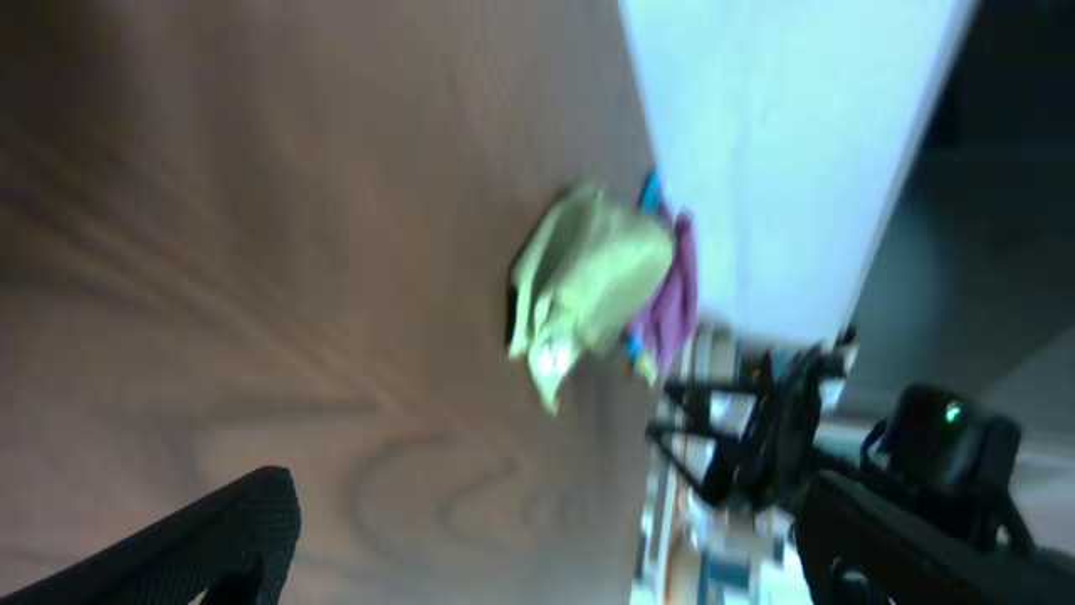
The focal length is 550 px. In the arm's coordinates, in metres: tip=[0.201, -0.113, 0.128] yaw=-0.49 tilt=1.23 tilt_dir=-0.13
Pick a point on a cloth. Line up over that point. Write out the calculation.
Cloth: pixel (595, 261)
Going straight down, the gripper lands at: (45, 401)
Gap right in the image ~ 0.316 m
Gap up in the image ~ 0.028 m
Image right, in the arm's axes = (cos(yaw), sin(yaw)) = (cos(-0.49), sin(-0.49)) = (0.882, -0.471)
Image up, in the arm's axes = (-sin(yaw), cos(yaw)) = (0.471, 0.882)
Move = gap right * image right + gap up * image up = 0.316 * (0.882, -0.471) + 0.028 * (0.471, 0.882) = (0.292, -0.124) m
Goal = tip + move = (0.201, -0.113) + (0.292, -0.124) = (0.493, -0.237) m
Distance to move = sqrt(0.292**2 + (-0.124)**2) = 0.317 m
Lined up already (within 0.02 m)? 0.317 >= 0.02, so no
